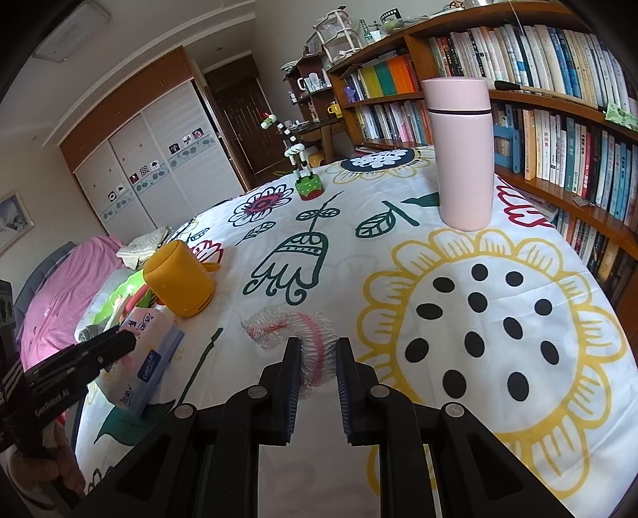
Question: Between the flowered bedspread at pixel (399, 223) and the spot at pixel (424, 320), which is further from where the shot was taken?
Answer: the flowered bedspread at pixel (399, 223)

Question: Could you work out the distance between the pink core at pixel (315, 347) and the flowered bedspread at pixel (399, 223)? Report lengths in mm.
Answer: 199 millimeters

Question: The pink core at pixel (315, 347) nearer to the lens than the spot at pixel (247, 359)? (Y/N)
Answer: Y

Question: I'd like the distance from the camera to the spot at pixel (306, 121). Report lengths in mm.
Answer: 2071 millimeters

